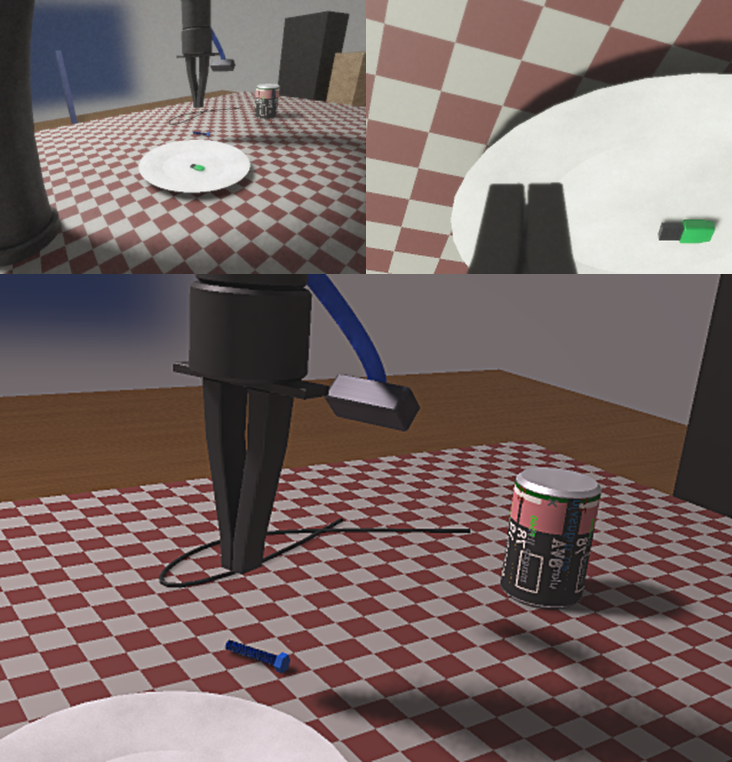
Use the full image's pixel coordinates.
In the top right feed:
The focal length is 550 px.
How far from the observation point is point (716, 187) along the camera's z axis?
0.927ft

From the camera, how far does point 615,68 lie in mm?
228

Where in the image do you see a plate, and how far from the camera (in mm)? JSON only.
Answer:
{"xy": [692, 163], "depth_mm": 268}

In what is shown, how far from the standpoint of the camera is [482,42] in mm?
217

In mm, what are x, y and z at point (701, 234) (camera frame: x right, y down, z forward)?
(84, 54, 302)

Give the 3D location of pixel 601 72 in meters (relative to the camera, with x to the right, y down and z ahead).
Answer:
(0.022, -0.027, 0.229)

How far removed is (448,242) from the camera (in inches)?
12.76

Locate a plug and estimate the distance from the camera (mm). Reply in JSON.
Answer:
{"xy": [686, 231], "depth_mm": 299}

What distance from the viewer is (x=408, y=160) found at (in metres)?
0.269

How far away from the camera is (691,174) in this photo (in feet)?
0.899

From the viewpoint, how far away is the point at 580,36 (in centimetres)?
21.6

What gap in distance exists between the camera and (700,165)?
26.9 cm
